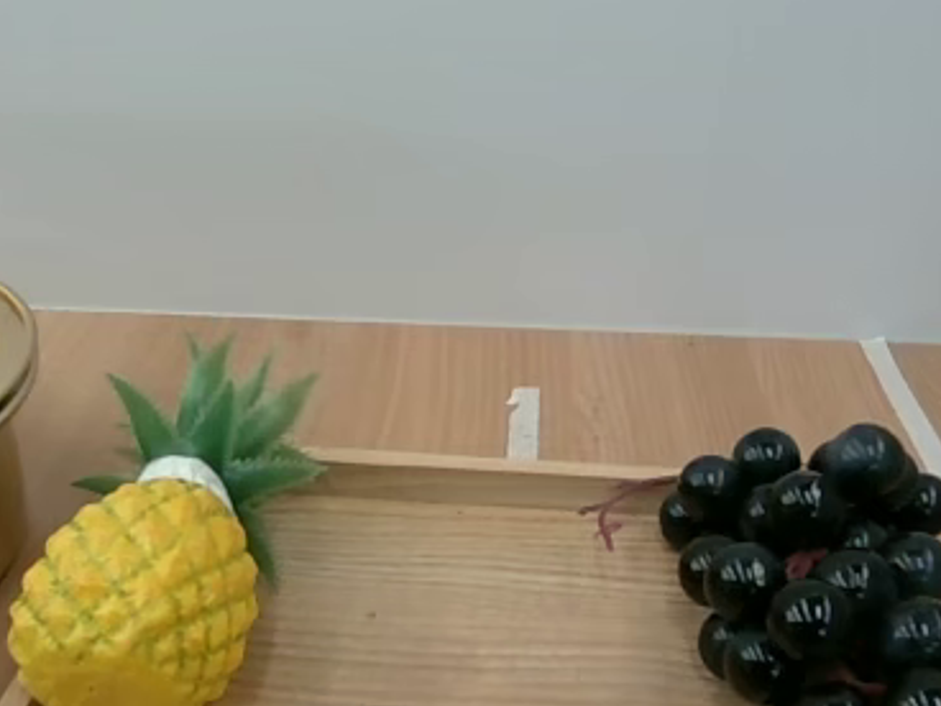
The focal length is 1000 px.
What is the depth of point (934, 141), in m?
0.416
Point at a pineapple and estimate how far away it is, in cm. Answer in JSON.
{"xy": [131, 617], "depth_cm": 23.0}
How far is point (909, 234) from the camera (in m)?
0.441
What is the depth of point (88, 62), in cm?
42.3
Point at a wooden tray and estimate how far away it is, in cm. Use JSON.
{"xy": [448, 592], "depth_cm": 31.4}
